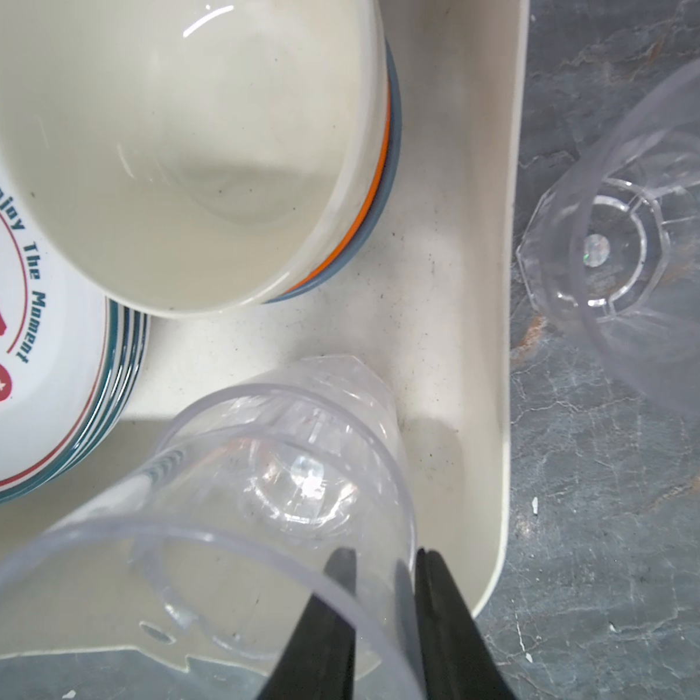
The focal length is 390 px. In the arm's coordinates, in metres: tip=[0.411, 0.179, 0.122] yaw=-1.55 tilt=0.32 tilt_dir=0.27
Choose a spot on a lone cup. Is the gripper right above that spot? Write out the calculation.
Lone cup: at (623, 254)
Going straight down, the gripper lands at: (396, 418)
Offset right in the picture ≈ 0.105 m
Offset up in the picture ≈ 0.077 m
Picture right, in the arm's axes = (cos(yaw), sin(yaw)) = (cos(-1.55), sin(-1.55)) = (0.021, -1.000)
Picture up, in the arm's axes = (-sin(yaw), cos(yaw)) = (1.000, 0.021)
Move = offset right × picture right + offset up × picture up = 0.105 × (0.021, -1.000) + 0.077 × (1.000, 0.021) = (0.079, -0.103) m
Target = tip + move = (0.411, 0.179) + (0.079, -0.103) = (0.490, 0.076) m
Length of the move = √(0.079² + (-0.103)²) = 0.130 m
Lined up (within 0.02 m)? 0.130 ≥ 0.02, so no
